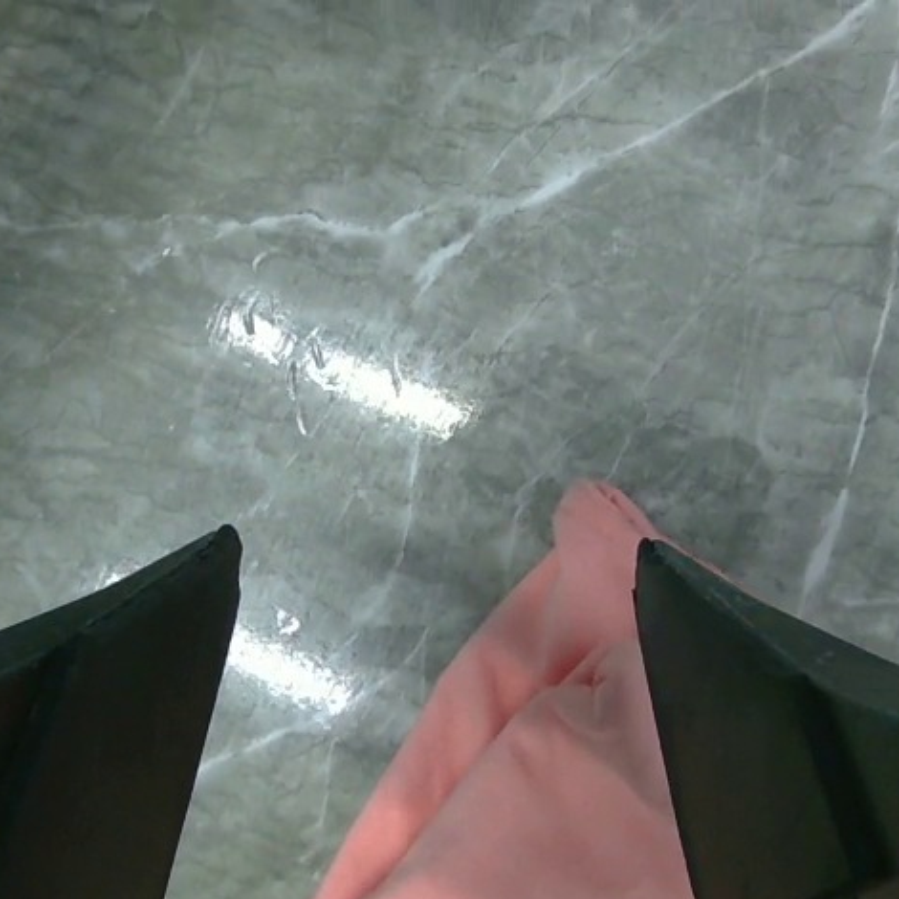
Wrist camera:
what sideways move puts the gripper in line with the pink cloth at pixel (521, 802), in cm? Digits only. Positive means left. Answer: -2.0
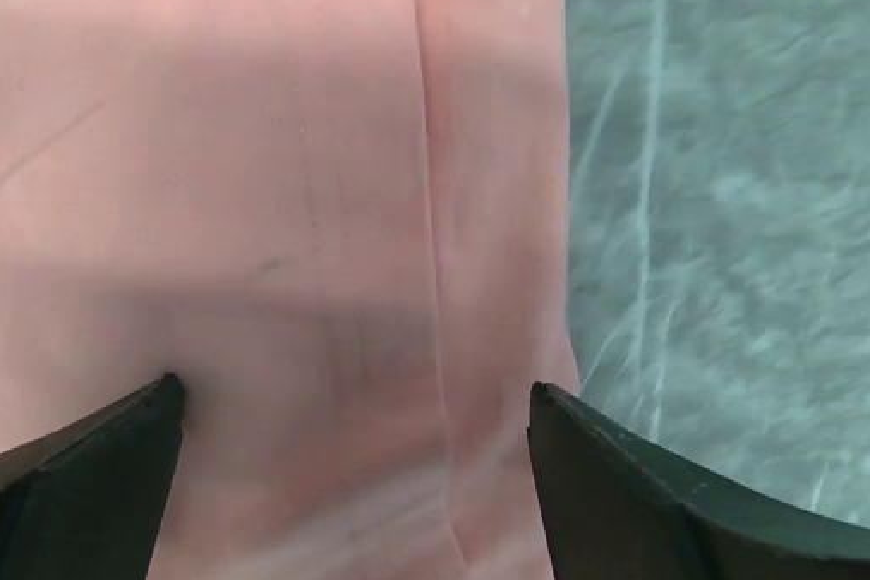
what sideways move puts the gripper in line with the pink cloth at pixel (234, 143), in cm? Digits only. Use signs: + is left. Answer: 2.6
